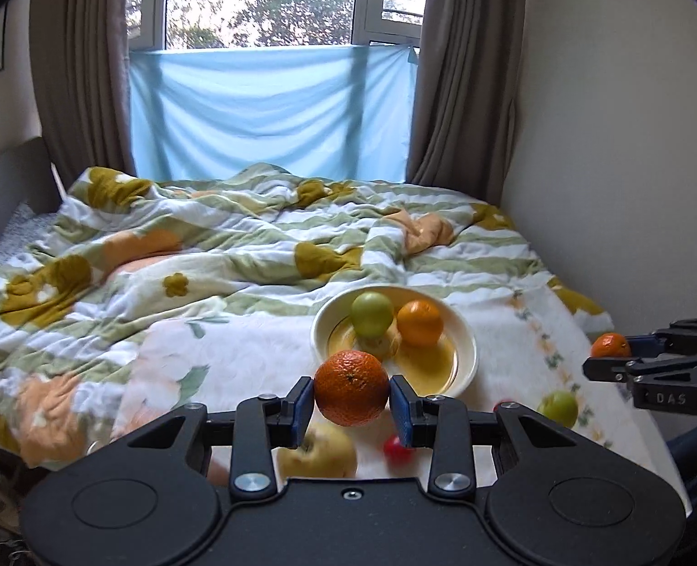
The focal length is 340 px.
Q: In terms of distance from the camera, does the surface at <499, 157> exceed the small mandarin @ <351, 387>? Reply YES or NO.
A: YES
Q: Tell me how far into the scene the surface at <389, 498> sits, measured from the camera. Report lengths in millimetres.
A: 55 millimetres
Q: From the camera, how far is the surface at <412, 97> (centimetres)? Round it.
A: 135 centimetres
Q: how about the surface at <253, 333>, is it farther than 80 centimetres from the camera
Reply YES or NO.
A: NO
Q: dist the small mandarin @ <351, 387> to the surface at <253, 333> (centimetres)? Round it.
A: 30 centimetres
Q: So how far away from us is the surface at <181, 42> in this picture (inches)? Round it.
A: 42 inches
